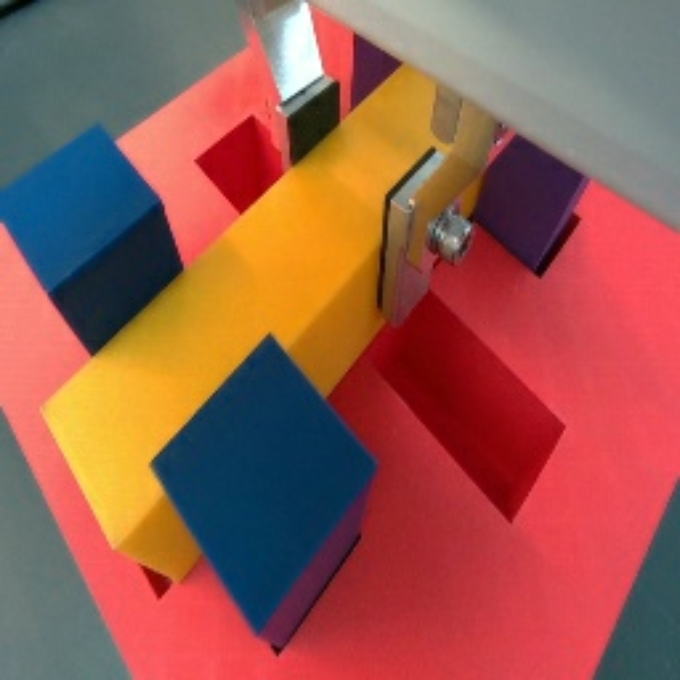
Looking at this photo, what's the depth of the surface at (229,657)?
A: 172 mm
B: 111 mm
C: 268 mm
B
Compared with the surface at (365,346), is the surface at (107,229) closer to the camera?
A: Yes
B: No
A
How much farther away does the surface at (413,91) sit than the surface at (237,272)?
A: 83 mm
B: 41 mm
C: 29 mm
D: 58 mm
C
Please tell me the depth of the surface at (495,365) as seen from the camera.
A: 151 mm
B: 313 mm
A
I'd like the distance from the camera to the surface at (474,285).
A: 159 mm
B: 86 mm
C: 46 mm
A
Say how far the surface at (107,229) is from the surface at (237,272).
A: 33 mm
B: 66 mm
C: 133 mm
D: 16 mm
A
